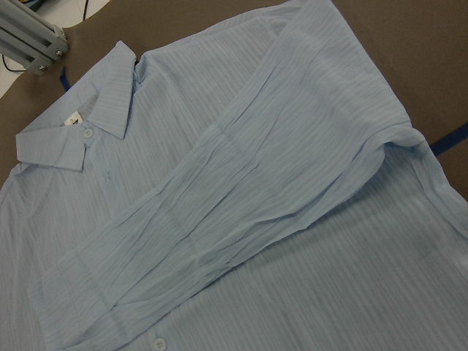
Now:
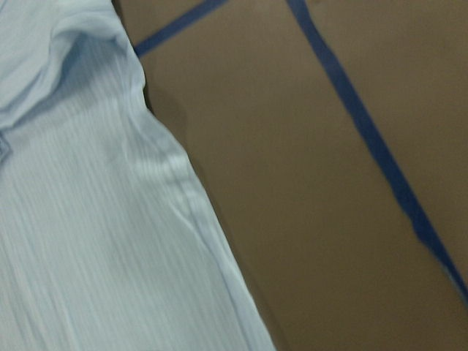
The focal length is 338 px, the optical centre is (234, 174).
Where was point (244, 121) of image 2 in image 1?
out of view
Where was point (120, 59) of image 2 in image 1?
[415, 162]
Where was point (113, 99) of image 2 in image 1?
[414, 199]
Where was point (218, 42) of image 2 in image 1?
out of view
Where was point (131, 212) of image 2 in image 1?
[460, 309]
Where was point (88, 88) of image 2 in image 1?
[384, 190]
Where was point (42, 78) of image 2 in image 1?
[337, 184]
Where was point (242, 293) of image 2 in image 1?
out of view
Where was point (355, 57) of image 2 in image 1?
out of view
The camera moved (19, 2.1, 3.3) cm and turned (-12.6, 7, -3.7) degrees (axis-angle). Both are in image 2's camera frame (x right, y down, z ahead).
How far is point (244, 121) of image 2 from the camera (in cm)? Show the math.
Same point in image 1: out of view, so can't triangulate
Depth ~ 21.4 cm
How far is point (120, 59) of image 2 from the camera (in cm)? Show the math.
Same point in image 1: (415, 162)
Lens distortion: small
Corrected for the turn = (415, 162) rotated by (12.6, -7, 3.7) degrees = (372, 99)
Disparity in x = 372 - 120 = 252 px
Pixels from centre = 372 - 234 = 138 px
Depth = (focal length * move right - pixels from centre * move ahead) / disparity = (338 * 19 - 138 * 3.3) / 252 = (6422 - 455.4) / 252 = 5966.6 / 252 = 23.7 cm
